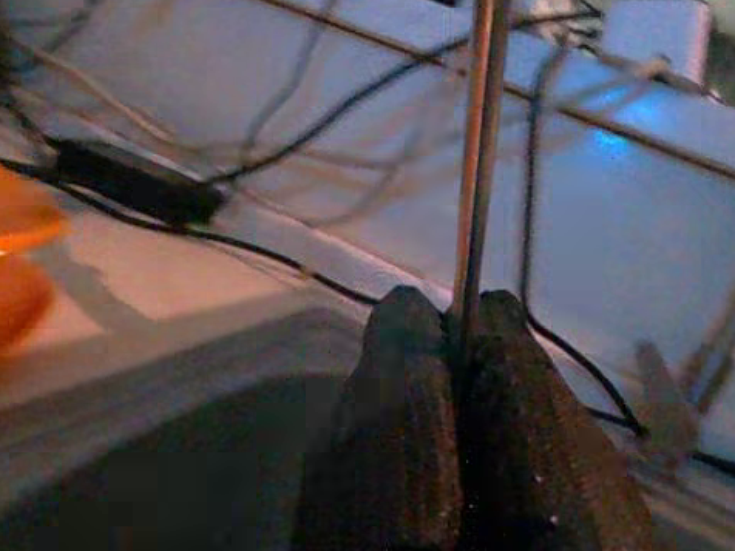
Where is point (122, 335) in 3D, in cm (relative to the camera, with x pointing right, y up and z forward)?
(-12.3, -3.0, 31.6)

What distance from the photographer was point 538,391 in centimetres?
6.9

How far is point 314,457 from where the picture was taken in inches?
2.62

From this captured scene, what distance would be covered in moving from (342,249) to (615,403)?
23.6cm

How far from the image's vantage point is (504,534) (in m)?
0.060

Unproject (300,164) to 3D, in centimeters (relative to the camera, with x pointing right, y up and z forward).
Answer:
(-5.4, 9.0, 50.4)

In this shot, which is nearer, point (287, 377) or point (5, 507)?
point (5, 507)

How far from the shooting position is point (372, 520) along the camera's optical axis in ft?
0.186

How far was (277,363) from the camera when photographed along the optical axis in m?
0.351

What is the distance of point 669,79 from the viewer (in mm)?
364

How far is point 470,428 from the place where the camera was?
7.2cm

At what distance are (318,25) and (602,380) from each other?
34.0 cm

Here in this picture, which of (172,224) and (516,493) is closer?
(516,493)

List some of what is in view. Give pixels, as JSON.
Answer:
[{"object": "thin metal rod", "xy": [484, 94]}]

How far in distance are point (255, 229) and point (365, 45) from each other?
17.2 cm

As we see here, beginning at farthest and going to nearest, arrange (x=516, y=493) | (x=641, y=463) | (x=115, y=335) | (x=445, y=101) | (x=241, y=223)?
1. (x=241, y=223)
2. (x=445, y=101)
3. (x=641, y=463)
4. (x=115, y=335)
5. (x=516, y=493)

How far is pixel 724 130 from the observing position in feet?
1.203

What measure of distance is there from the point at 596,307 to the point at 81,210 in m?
0.380
